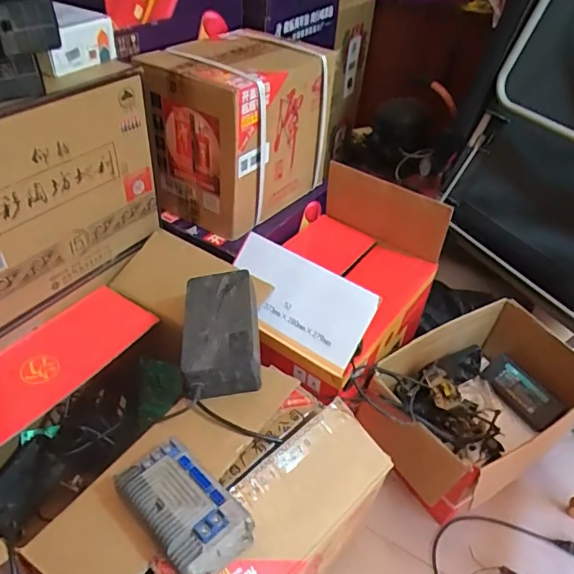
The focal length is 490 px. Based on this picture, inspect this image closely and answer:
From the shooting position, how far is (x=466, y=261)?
1289 millimetres

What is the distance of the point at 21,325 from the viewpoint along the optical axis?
0.76 meters

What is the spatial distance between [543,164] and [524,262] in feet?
0.75

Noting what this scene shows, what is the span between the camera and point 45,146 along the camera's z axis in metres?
0.67

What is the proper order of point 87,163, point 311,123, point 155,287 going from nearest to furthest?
point 87,163, point 155,287, point 311,123

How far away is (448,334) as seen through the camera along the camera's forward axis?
0.99 meters

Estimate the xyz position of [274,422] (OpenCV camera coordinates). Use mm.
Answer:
(-18, 184, 670)

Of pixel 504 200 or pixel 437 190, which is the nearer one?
pixel 504 200

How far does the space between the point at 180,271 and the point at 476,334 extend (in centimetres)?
64.0

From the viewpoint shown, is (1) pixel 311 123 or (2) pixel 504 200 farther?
(2) pixel 504 200

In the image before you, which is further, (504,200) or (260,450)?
(504,200)

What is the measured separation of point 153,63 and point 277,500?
675 millimetres

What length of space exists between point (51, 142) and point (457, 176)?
899 millimetres

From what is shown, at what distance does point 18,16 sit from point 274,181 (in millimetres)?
496

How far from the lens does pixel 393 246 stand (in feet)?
3.41

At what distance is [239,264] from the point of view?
0.88 meters

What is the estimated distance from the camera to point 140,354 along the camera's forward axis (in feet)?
2.89

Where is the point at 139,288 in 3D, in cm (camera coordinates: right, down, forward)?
(-26.3, 0.3, 87.7)

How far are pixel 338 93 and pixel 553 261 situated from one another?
0.80 metres

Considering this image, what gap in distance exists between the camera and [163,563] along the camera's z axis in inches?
20.88

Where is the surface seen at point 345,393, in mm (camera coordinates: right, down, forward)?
(97, 176, 820)

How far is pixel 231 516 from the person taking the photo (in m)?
0.53

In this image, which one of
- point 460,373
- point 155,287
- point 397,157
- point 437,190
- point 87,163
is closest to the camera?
point 87,163
